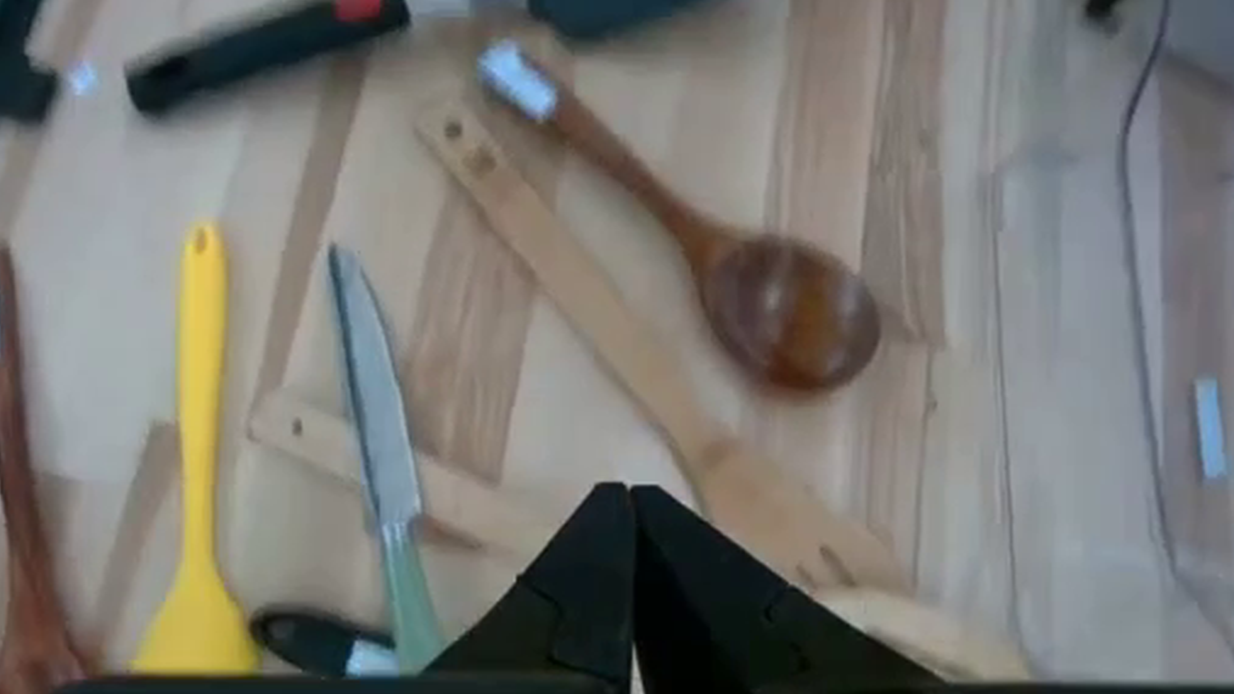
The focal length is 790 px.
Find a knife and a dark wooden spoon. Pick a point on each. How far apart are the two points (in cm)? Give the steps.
Knife: at (373, 390), depth ≈ 30.2 cm
Dark wooden spoon: at (789, 305), depth ≈ 30.7 cm
Offset across the image ≈ 16.4 cm
Depth offset = 30.7 - 30.2 = 0.5 cm
Total distance = sqrt(offset across the image^2 + depth offset^2) = sqrt(16.4^2 + 0.5^2) = 16.4 cm
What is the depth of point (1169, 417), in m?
0.325
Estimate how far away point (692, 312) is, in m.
0.323
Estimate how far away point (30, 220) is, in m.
0.316
